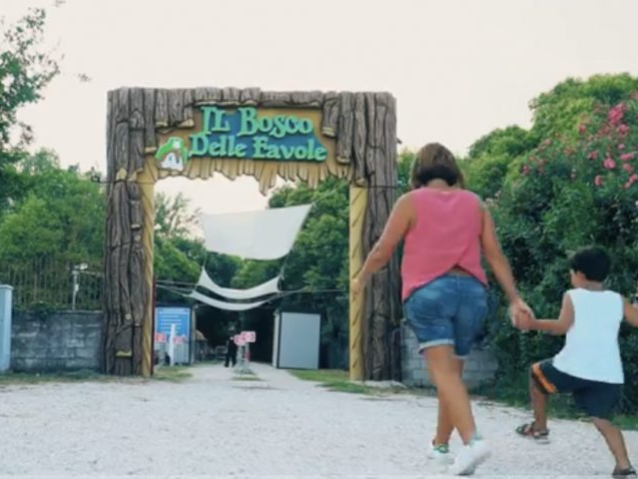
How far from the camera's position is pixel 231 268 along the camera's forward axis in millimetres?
64343

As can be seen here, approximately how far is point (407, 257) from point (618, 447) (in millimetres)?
1407

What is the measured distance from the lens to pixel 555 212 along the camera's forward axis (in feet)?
36.4

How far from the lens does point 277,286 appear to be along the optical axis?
101ft

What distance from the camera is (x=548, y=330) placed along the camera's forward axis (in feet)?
17.9

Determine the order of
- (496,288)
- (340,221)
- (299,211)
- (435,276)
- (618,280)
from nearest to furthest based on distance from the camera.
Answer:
(435,276)
(618,280)
(496,288)
(299,211)
(340,221)

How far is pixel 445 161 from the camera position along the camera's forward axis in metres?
5.38

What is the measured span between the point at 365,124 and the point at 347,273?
515 inches

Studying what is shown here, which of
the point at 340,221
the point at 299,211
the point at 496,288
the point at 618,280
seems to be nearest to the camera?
the point at 618,280

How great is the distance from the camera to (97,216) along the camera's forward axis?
46967 mm

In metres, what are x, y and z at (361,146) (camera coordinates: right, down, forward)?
(0.69, -1.51, 16.63)

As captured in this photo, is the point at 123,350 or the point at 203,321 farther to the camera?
the point at 203,321

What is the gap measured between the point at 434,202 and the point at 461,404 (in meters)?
1.02

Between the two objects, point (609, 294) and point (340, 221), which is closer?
point (609, 294)

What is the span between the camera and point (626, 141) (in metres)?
10.3

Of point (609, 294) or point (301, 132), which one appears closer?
point (609, 294)

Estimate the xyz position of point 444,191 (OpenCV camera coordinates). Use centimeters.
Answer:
(65, -25, 528)

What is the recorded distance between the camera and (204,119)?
54.3 ft

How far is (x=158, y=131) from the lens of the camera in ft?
54.2

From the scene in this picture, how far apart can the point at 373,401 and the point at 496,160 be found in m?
28.7

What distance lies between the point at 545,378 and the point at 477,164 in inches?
1406

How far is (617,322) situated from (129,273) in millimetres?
11984

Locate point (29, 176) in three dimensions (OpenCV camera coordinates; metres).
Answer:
(-5.40, -1.17, 18.87)
